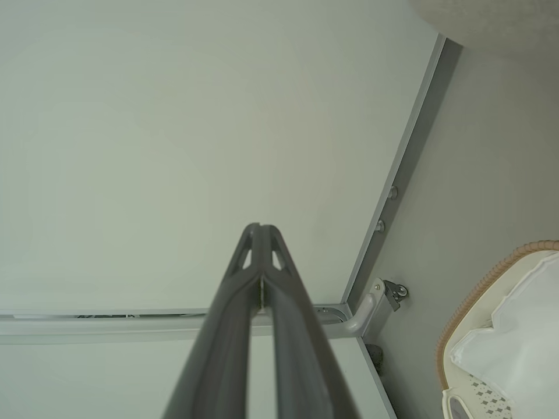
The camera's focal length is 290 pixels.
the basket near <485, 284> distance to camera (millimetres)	395
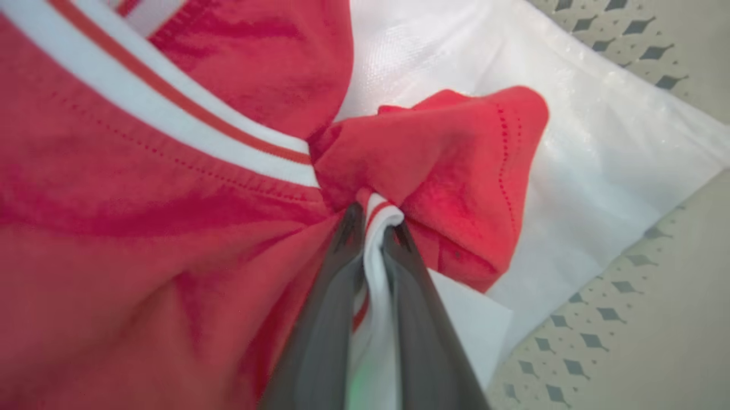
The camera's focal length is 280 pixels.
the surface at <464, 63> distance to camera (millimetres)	129
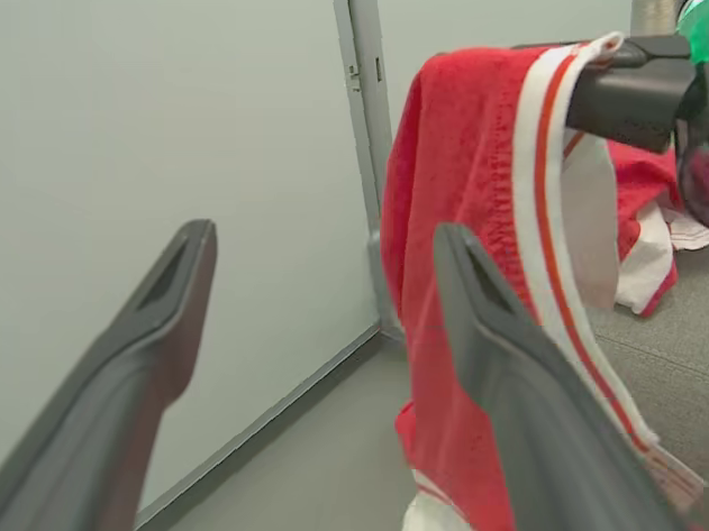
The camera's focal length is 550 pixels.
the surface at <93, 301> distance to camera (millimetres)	561
